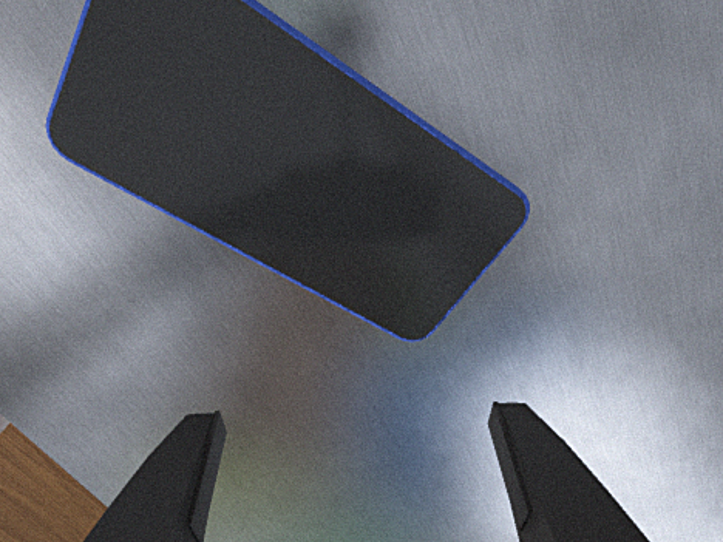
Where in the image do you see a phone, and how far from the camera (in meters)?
[278, 152], 0.147 meters

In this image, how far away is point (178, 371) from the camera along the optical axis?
194mm

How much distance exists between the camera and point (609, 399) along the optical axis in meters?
0.209

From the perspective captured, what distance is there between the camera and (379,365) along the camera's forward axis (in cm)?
19.6

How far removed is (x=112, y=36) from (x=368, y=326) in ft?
0.423

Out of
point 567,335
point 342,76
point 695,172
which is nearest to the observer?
point 342,76

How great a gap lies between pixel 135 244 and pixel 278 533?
17.3 cm

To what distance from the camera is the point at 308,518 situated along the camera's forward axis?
0.239 metres

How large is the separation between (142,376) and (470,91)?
17.1cm

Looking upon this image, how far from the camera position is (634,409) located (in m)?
0.213

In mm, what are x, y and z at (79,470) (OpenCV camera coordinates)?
(-135, 96, 218)

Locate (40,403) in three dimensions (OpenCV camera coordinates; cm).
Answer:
(-14.0, 5.8, 19.9)

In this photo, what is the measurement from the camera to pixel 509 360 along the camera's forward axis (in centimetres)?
19.7

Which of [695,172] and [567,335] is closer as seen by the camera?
[695,172]

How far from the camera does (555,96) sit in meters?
0.150

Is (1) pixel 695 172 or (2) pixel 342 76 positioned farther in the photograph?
(1) pixel 695 172

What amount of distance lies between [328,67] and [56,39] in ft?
0.270

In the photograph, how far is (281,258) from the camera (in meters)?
0.164
